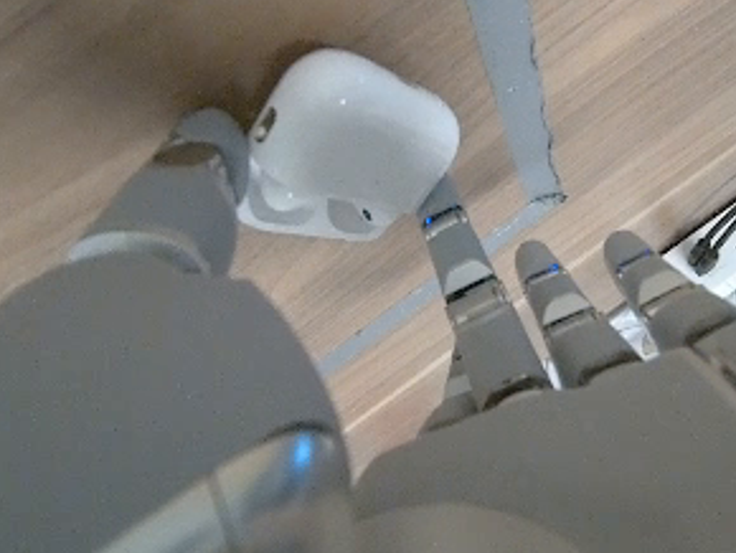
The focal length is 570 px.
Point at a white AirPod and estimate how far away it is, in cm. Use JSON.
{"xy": [351, 138], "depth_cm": 12.8}
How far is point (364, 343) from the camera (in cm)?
28.5
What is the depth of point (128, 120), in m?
0.129
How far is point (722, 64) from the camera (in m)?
0.262
